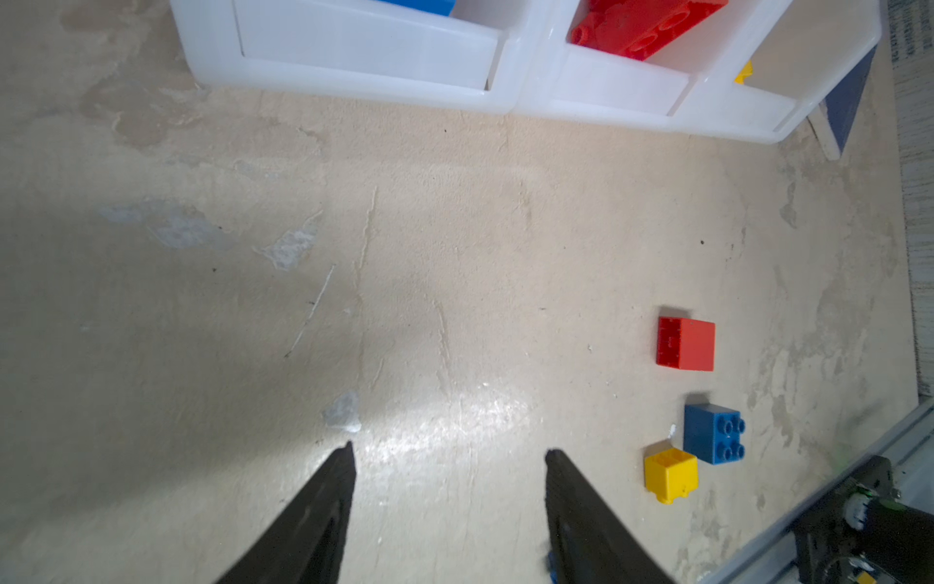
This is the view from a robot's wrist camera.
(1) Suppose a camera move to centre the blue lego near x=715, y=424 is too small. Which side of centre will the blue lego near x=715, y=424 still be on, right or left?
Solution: right
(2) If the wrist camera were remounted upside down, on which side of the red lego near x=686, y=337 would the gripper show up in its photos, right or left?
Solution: right
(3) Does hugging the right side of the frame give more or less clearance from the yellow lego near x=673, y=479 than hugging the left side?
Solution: less
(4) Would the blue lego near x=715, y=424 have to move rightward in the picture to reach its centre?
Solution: no
